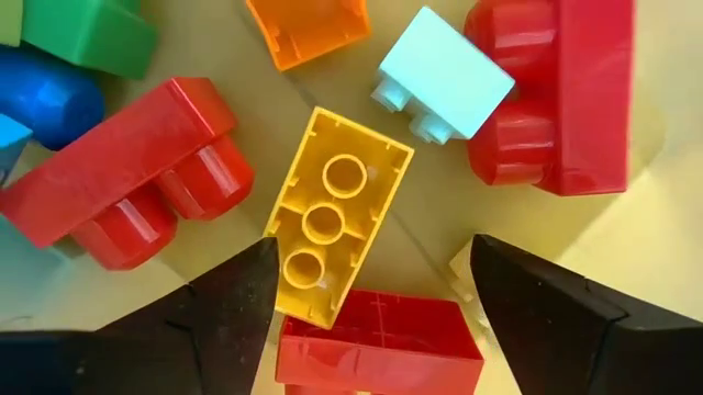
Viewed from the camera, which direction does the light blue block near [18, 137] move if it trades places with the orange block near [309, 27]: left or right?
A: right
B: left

A

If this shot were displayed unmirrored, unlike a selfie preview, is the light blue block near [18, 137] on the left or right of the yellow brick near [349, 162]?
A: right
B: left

B

